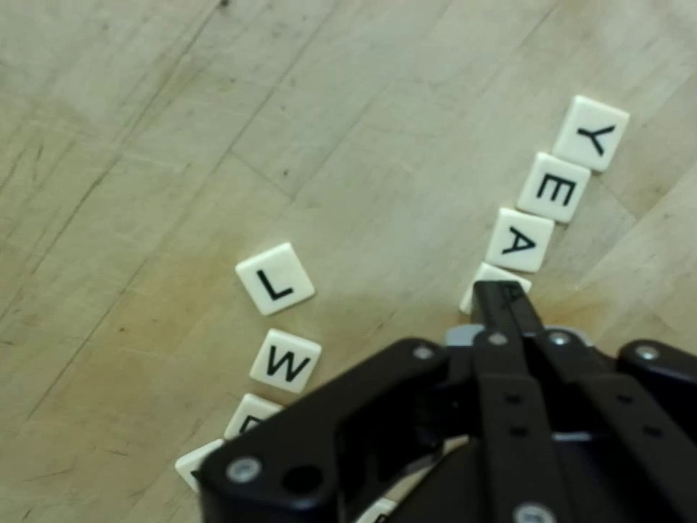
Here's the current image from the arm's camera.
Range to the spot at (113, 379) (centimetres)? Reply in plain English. About 18.5 cm.
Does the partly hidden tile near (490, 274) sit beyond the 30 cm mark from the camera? no
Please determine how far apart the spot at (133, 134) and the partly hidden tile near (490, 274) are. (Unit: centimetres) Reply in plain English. Straight line: 11.7 cm.
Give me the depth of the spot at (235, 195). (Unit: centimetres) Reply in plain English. About 16.4 cm.
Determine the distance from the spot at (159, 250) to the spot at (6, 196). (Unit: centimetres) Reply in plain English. Close to 4.3 cm.
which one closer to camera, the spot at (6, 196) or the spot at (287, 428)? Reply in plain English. The spot at (287, 428), I think.
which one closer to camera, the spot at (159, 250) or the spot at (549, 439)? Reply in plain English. Should be the spot at (549, 439).
